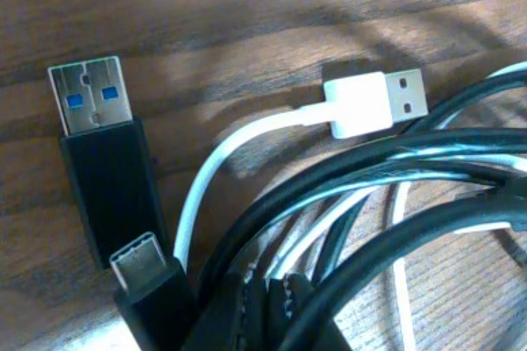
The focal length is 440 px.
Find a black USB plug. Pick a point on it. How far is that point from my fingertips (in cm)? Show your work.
Where the fingertips would meet: at (261, 298), depth ≈ 9.5 cm
Black USB plug: at (104, 143), depth ≈ 8.0 cm
Forward = object depth − fingertip depth = 8.0 − 9.5 = -1.5 cm
Right of the fingertips ≈ -2.9 cm
Down from the fingertips ≈ -3.3 cm
Straight-line distance = √(forward² + right² + down²) = √((-1.5)² + (-2.9)² + (-3.3)²) = 4.6 cm
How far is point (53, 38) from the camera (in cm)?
8.0
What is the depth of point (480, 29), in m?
0.119
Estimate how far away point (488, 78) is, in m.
0.119
